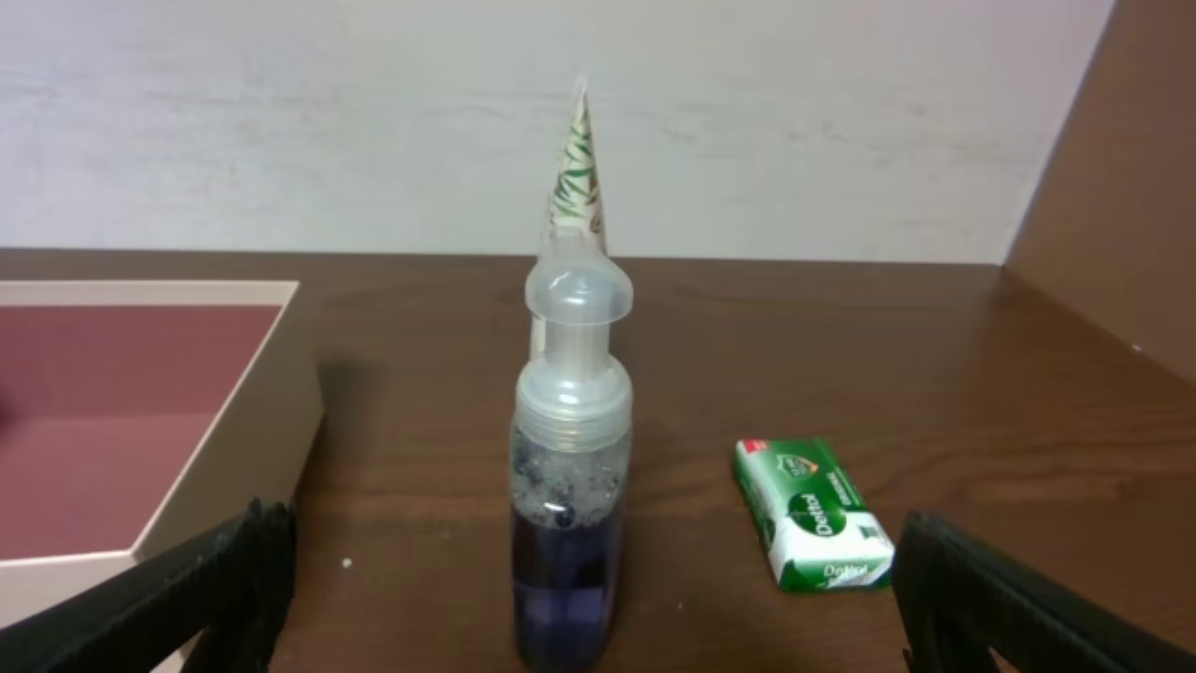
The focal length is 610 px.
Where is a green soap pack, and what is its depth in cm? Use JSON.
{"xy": [828, 548], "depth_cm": 28.0}
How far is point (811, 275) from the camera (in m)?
0.618
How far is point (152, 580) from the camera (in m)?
0.068
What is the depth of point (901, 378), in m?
0.462
